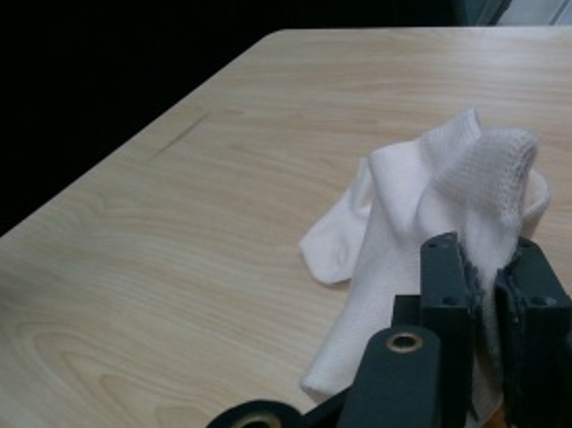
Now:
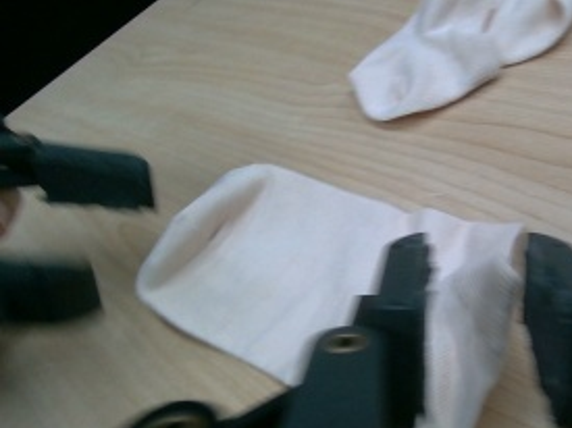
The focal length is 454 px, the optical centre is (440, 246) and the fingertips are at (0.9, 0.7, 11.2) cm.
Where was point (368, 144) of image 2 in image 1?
[317, 302]
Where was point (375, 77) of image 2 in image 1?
[320, 245]
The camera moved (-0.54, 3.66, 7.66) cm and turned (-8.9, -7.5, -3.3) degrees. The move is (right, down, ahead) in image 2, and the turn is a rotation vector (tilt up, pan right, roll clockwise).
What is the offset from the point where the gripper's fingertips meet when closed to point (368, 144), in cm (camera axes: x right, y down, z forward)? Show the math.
Same point in image 1: (317, 302)
Lens distortion: small
With the camera's turn undone = (317, 302) rotated by (8.9, 7.5, 3.3) degrees = (379, 225)
Parallax in y = 225 - 144 = 81 px
Pixels from centre = 225 - 246 = -21 px
Depth = (focal length × move down - pixels from centre × move ahead) / parallax = (454 × 3.66 - (-21) × 7.66) / 81 = (1661.64 - (-160.86)) / 81 = 1822.5 / 81 = 22.5 cm
Right of the camera = (x - centre x) × depth / focal length = (368 - 440) × 22.5 / 454 = -3.6 cm
Down from the camera = (y - centre y) × depth / focal length = (144 - 246) × 22.5 / 454 = -5.1 cm
Offset = (right, down, depth) - fingertips = (-3.6, -5.1, 22.5) - (0.9, 0.7, 11.2) = (-4.5, -5.8, 11.3) cm
Between the fingers? no
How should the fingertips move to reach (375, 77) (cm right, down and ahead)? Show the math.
Same point in image 1: (320, 245)
Lens distortion: small
With the camera's turn undone = (320, 245) rotated by (8.9, 7.5, 3.3) degrees = (383, 170)
Parallax in y = 170 - 77 = 93 px
Pixels from centre = 170 - 246 = -76 px
Depth = (focal length × move down - pixels from centre × move ahead) / parallax = (454 × 3.66 - (-76) × 7.66) / 93 = (1661.64 - (-582.16)) / 93 = 2243.8 / 93 = 24.1 cm
Right of the camera = (x - centre x) × depth / focal length = (375 - 440) × 24.1 / 454 = -3.5 cm
Down from the camera = (y - centre y) × depth / focal length = (77 - 246) × 24.1 / 454 = -9.0 cm
Offset = (right, down, depth) - fingertips = (-3.5, -9.0, 24.1) - (0.9, 0.7, 11.2) = (-4.4, -9.7, 12.9) cm
Between the fingers? no
